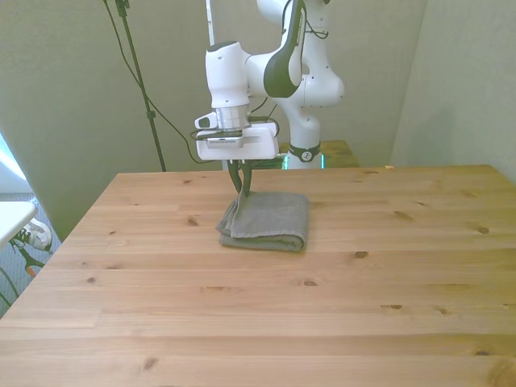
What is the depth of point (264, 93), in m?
0.728
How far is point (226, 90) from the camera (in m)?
0.673
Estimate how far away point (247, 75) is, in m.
0.716
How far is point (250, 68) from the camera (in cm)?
70.9
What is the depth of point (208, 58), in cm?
66.1
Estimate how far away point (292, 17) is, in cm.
71.1
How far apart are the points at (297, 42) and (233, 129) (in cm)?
23.8
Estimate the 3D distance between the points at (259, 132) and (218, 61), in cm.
16.8
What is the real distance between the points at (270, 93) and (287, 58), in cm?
8.0
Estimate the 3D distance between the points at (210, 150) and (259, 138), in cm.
12.9
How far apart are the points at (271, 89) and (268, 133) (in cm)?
9.5
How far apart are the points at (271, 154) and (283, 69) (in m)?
0.181
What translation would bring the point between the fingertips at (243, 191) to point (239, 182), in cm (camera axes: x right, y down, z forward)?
-1.0, -2.2, -0.4
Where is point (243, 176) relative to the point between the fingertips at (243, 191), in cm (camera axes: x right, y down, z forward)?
0.3, -3.5, -3.1
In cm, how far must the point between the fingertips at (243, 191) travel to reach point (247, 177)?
4.8
